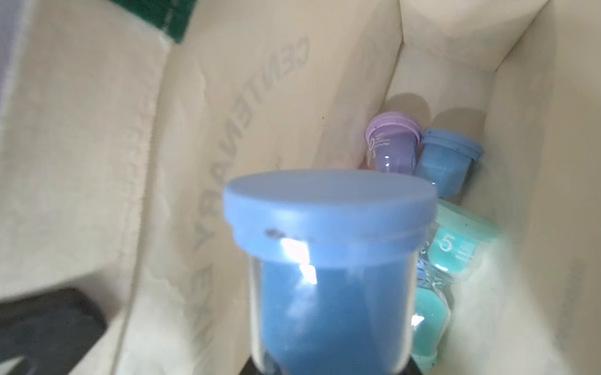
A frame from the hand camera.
Query: Please report the distance between the lens and pixel (180, 199). Answer in mm. A rough figure will do. Reply in plain English.
Result: Looking through the camera, pixel (180, 199) is about 104 mm away.
Query: In this picture, how far from the camera is the teal hourglass at (454, 247) (mm)? A rough figure will do. Reply in plain English.
Result: Looking through the camera, the teal hourglass at (454, 247) is about 176 mm away.
Query: What's the depth of pixel (436, 338) in this frame (mm)? A rough figure will do. Reply in plain English.
Result: Along the camera's viewing axis, pixel (436, 338) is 190 mm out.
